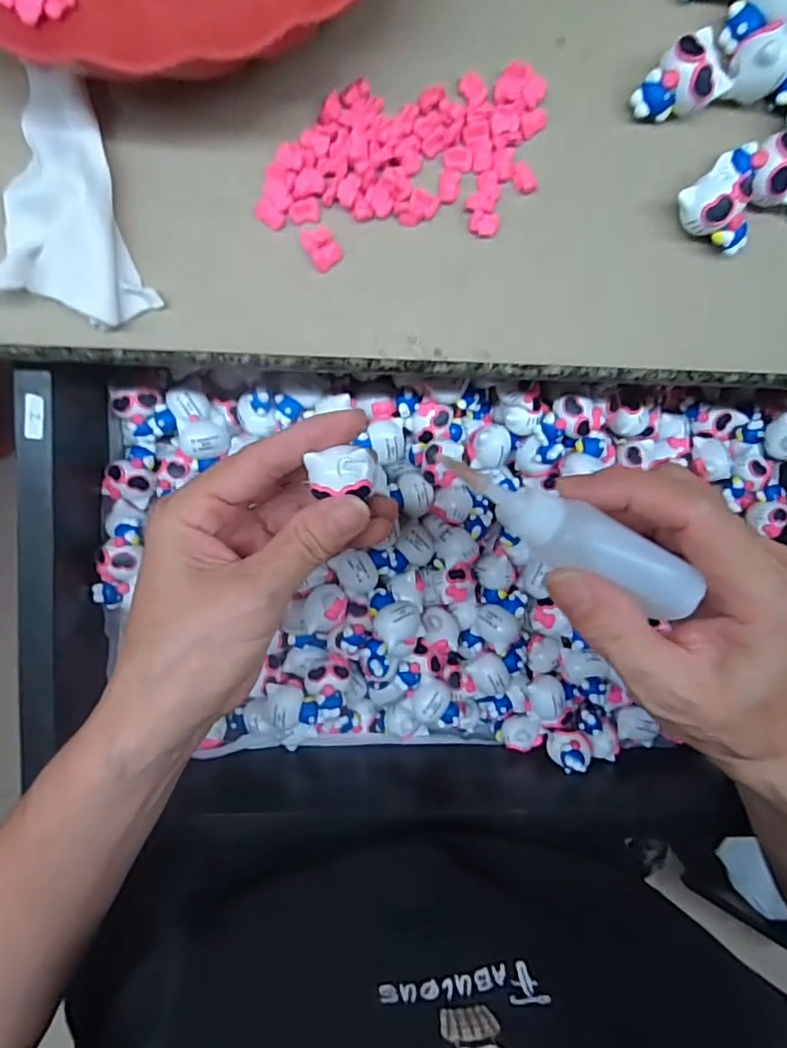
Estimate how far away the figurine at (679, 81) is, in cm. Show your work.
Edges: (628, 108), (726, 73)
Actual size ≈ 4.1 cm
Size in the image = sqrt((726 - 628)^2 + (108 - 73)^2) = 104 px
Focal length ≈ 600 px
Depth = focal length * actual size / size in the image = 600 * 4.1 / 104 = 23.7 cm
